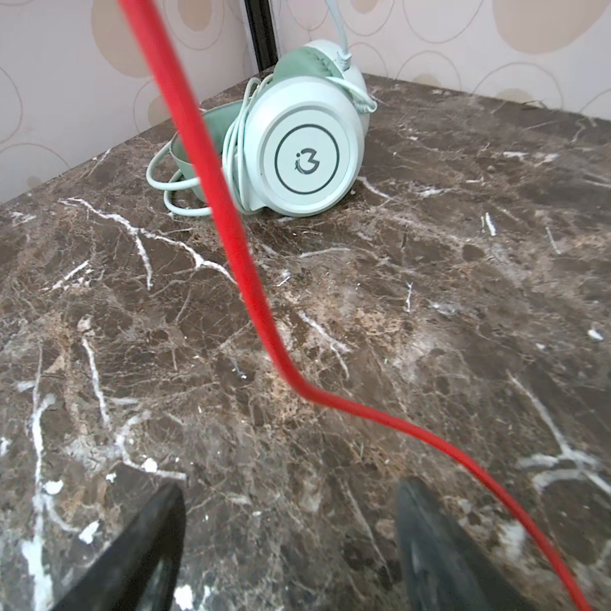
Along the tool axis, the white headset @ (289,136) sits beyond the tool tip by 0.219 metres.
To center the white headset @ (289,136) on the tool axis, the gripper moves 0.002 metres to the right and 0.075 metres up.
